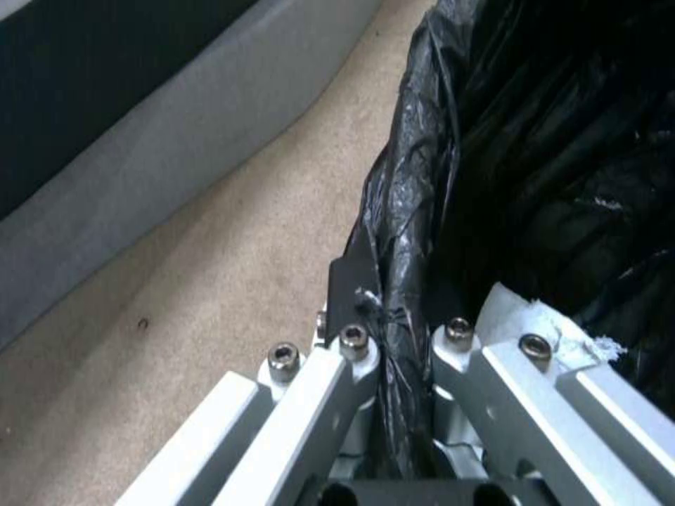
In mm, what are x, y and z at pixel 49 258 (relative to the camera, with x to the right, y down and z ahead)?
(-428, 2, 502)

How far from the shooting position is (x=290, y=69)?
2.003 ft

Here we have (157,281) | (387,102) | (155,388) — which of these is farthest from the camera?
(387,102)

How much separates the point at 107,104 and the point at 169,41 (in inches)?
3.96

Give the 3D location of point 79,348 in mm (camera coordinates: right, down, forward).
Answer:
(-388, 104, 510)

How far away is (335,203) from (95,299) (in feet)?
1.326

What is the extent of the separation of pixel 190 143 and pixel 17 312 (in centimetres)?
31.8

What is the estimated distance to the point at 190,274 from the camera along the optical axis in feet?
1.787

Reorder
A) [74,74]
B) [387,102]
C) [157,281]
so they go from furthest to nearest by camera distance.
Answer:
[387,102], [157,281], [74,74]

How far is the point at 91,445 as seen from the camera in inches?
17.39

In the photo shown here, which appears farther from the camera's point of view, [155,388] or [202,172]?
[202,172]

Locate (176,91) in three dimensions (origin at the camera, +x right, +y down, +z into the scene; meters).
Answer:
(-0.232, -0.179, 0.489)

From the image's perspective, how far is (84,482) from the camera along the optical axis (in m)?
0.422

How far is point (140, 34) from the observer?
0.412m

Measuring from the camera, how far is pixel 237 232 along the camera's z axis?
1.875 feet

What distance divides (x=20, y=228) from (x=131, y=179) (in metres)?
0.141

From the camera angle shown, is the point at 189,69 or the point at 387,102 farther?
the point at 387,102

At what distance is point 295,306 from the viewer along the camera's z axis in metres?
0.493

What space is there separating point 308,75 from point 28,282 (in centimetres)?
51.6

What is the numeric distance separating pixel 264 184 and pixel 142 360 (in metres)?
0.286

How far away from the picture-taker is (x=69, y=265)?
53.0cm

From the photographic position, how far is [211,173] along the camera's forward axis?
60.8 centimetres

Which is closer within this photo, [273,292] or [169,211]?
[273,292]
